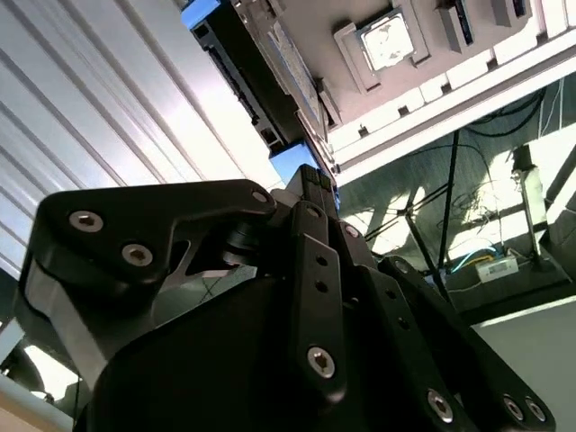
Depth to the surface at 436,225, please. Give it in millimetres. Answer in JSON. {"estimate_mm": 1379}
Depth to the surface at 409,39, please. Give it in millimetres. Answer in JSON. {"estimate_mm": 274}
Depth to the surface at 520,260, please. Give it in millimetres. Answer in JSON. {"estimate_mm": 1477}
